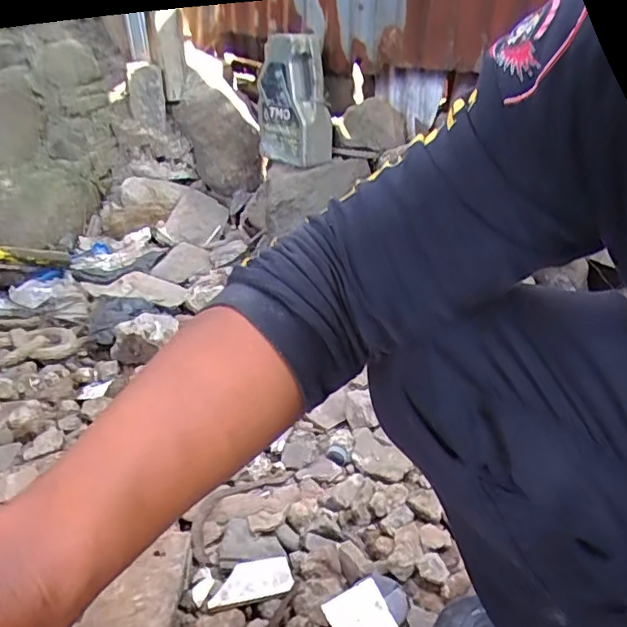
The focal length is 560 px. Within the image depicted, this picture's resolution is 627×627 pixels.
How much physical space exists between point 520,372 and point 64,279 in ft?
4.282

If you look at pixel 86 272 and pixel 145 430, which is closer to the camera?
pixel 145 430

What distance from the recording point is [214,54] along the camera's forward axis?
1.732 meters

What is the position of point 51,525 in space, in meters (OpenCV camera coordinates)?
(-0.102, 0.083, 0.219)

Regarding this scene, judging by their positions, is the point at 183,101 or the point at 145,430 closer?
the point at 145,430

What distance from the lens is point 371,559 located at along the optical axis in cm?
68.5

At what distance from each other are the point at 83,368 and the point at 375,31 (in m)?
1.003

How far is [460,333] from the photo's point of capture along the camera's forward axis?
0.324 metres

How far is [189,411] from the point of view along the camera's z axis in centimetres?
26.3

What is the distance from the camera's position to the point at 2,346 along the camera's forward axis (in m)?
1.146

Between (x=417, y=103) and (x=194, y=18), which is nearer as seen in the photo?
(x=417, y=103)

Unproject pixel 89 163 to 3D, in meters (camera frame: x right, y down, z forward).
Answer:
(-0.604, -0.404, 1.518)

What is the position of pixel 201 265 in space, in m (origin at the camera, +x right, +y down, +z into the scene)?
(-0.294, -0.124, 1.470)

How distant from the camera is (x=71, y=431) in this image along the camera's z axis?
96.5 centimetres

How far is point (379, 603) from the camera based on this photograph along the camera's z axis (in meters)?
0.597

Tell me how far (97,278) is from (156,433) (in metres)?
1.267

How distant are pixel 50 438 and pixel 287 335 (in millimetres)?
801

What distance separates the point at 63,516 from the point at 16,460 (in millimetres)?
784

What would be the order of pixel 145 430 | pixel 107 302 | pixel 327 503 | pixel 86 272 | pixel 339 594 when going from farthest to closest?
pixel 86 272 > pixel 107 302 > pixel 327 503 > pixel 339 594 > pixel 145 430

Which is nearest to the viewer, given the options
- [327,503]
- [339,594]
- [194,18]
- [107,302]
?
[339,594]

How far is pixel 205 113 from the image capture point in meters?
1.526

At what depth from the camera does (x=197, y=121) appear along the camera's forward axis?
1517 millimetres

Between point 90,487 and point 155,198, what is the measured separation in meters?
1.446
